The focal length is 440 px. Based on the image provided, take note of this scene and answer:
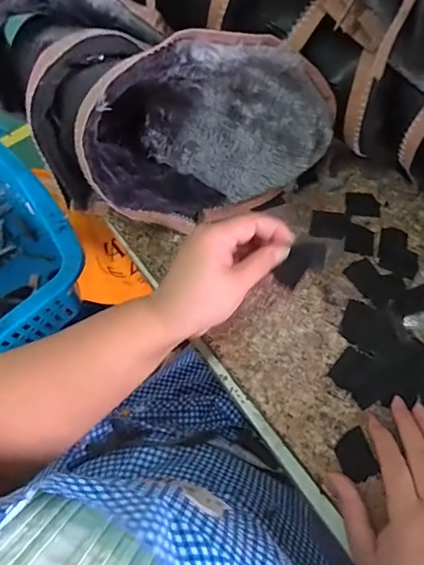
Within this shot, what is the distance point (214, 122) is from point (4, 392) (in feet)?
0.94

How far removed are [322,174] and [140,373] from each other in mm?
277

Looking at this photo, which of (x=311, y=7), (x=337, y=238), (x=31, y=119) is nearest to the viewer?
(x=311, y=7)

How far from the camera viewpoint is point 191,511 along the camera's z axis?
0.25 metres

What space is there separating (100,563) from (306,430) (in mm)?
214

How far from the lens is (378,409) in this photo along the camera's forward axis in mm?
376

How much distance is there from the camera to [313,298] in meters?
0.42

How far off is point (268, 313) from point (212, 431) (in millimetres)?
170

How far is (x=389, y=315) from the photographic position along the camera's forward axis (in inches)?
15.73

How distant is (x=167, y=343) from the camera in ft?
1.09

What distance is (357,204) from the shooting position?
455 millimetres

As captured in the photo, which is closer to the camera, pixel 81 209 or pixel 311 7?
pixel 311 7

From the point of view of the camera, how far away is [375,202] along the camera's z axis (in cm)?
45.6

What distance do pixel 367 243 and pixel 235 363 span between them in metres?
0.18

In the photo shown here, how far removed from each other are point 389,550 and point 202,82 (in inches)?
15.09

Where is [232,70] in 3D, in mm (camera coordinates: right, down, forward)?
(17, -175, 356)

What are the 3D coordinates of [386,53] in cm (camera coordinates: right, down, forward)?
(13.0, -17.0, 31.4)

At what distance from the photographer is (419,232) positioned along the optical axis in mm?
442

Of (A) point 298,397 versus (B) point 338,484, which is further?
(A) point 298,397

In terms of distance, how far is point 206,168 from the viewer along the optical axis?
0.44 metres

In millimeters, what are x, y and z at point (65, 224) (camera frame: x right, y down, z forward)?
(-200, -80, 619)

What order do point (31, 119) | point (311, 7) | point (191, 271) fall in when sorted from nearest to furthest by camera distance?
point (191, 271) → point (311, 7) → point (31, 119)

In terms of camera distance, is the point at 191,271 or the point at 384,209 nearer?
the point at 191,271
